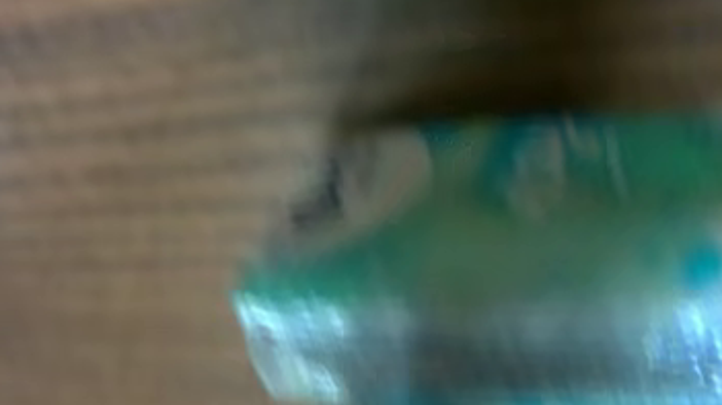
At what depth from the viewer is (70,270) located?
16.3 centimetres

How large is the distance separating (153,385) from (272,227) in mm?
64

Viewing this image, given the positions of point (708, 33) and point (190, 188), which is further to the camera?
point (190, 188)

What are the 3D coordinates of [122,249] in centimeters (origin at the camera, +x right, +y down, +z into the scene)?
(-5.5, 1.1, 15.6)

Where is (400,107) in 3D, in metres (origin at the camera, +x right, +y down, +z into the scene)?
(0.007, -0.017, 0.125)

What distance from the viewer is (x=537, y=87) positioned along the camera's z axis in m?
0.117

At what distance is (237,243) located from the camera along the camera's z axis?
14.8cm

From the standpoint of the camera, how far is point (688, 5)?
0.105 m

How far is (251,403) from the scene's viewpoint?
16.9cm

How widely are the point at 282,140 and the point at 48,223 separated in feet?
0.210

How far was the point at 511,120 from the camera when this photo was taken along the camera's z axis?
0.396ft

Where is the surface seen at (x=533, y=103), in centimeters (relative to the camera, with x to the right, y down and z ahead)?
(3.1, -1.7, 11.8)

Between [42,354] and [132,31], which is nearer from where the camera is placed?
[132,31]

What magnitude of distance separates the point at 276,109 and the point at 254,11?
0.72 inches

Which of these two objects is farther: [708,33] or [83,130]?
[83,130]

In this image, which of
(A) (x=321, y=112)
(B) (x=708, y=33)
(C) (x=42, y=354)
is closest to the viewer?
(B) (x=708, y=33)

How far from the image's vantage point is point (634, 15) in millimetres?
108

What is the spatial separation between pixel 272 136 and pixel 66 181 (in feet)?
0.168

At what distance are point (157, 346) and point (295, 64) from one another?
8.4cm

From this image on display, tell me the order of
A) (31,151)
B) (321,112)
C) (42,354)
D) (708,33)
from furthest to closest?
(42,354), (31,151), (321,112), (708,33)

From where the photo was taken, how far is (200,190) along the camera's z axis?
0.144m

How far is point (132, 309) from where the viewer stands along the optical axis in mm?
164
